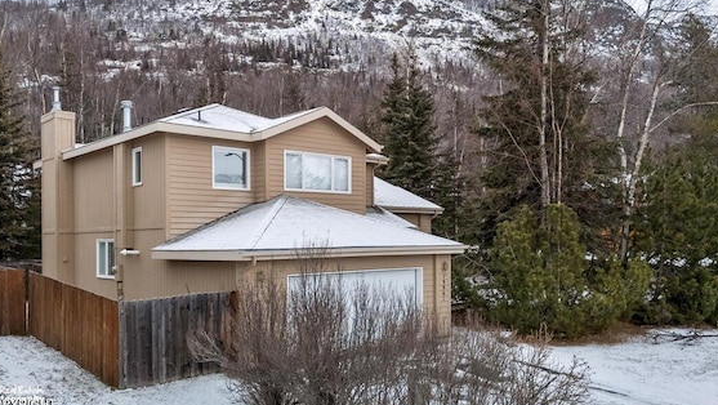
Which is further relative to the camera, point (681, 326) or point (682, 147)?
point (682, 147)

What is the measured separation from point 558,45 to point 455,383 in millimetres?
14195

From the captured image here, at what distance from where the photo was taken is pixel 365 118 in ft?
126

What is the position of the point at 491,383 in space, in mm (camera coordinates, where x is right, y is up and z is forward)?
(1173, -1600, 5216)

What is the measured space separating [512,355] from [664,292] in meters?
11.6

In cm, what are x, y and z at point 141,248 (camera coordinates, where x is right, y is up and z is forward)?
(-507, -106, 1357)

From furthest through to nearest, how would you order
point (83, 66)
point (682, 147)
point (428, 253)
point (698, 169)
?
1. point (83, 66)
2. point (682, 147)
3. point (698, 169)
4. point (428, 253)

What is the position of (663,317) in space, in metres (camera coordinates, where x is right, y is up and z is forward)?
(7.82, -2.96, 15.20)

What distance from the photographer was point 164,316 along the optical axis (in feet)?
31.6

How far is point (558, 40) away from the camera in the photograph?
55.5 feet

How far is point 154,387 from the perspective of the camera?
927cm

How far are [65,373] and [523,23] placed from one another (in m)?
14.7

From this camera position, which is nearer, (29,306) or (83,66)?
(29,306)

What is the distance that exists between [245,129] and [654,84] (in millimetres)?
12923

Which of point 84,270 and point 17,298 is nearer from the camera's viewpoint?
point 17,298

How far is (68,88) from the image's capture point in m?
38.0

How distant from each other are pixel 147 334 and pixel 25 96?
1191 inches

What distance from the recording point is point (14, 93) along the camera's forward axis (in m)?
24.3

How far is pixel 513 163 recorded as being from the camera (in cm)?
1735

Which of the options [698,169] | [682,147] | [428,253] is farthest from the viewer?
[682,147]

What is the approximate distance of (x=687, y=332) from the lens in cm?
1467

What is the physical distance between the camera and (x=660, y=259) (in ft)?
50.7

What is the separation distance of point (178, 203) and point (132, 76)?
4619cm
